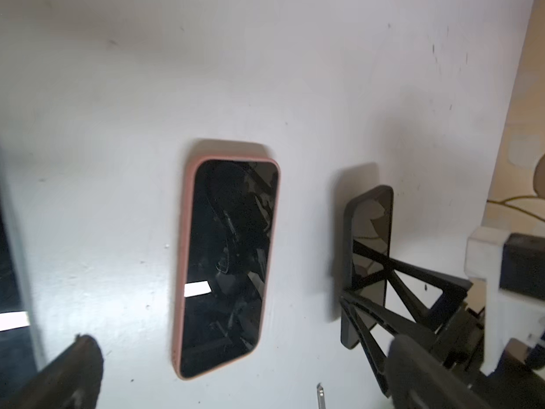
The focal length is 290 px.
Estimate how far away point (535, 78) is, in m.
0.55
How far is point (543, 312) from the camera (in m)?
0.18
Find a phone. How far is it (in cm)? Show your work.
Location: (230, 198)
Edges: (213, 368), (234, 156)
Size in the image = sqrt((234 - 213)^2 + (368 - 156)^2) = 213 px
True size ≈ 14.8 cm
Depth = focal length * true size / size in the image = 290 * 14.8 / 213 = 20.2 cm
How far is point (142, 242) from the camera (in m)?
0.18
